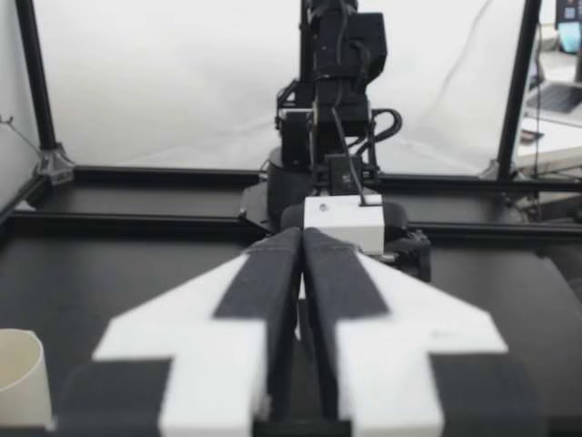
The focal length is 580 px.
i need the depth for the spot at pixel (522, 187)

around 91 cm

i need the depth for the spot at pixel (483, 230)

around 76 cm

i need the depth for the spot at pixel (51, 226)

around 77 cm

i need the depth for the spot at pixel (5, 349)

around 46 cm

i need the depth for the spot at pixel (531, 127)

around 115 cm

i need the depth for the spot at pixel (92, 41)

around 84 cm

